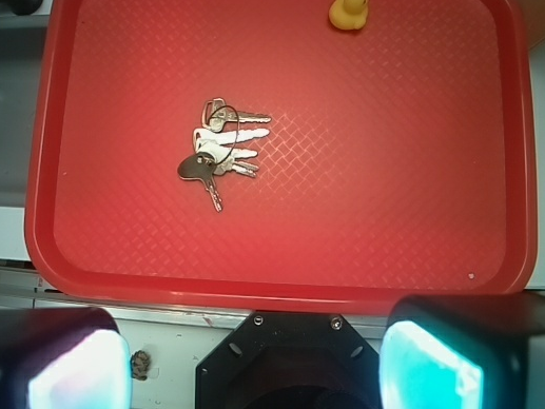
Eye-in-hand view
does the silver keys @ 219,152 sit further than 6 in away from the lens yes
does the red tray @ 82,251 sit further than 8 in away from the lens yes
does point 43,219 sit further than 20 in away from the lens no
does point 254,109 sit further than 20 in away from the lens no
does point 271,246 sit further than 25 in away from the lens no
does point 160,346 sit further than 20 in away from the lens no
